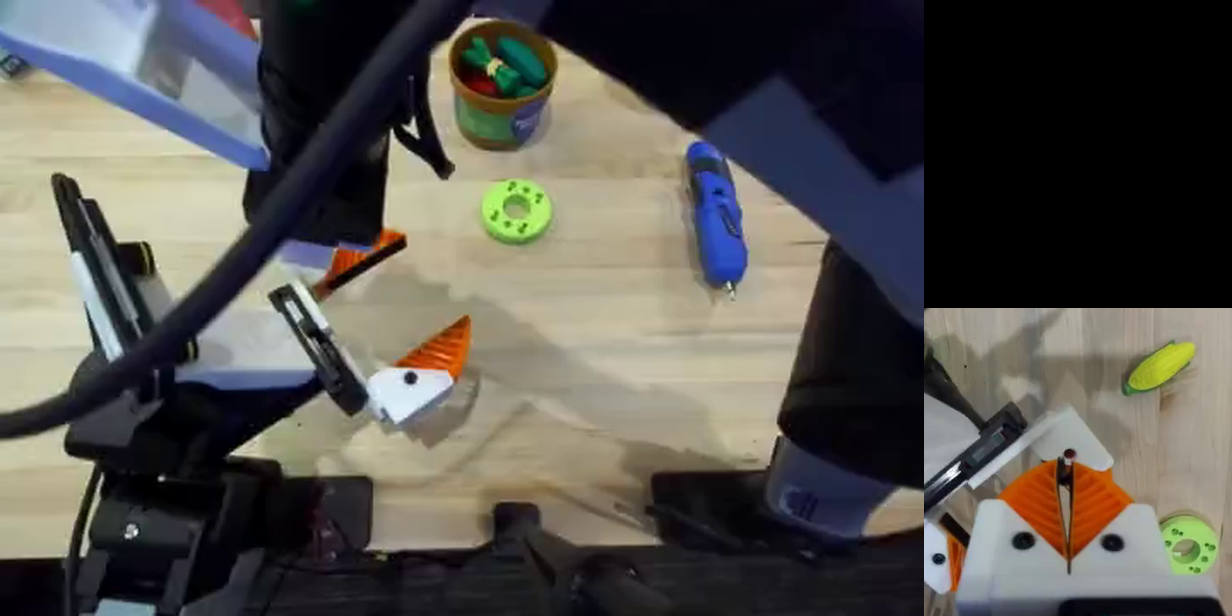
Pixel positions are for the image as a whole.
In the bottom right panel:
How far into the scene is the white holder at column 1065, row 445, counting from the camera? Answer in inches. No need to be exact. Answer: ~9 in
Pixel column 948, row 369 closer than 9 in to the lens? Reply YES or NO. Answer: NO
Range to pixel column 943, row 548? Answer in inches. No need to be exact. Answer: ~9 in
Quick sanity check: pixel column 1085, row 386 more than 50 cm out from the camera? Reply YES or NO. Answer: NO
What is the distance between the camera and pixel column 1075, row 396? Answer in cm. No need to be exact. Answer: ~39 cm
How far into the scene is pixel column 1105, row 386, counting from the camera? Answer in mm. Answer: ~394 mm
